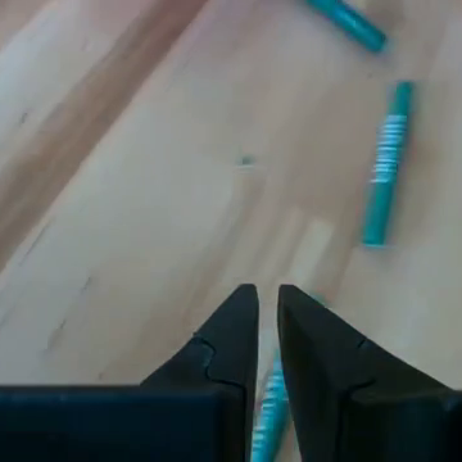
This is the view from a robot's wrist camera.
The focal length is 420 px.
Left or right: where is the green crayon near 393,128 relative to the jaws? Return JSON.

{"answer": "right"}

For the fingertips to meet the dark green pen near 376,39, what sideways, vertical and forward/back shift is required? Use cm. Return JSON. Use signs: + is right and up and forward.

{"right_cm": 5, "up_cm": 7, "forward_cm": 10}

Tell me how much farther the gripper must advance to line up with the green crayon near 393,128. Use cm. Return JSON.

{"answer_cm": 8}

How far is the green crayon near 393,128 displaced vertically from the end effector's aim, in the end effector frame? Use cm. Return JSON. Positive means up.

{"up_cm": 4}

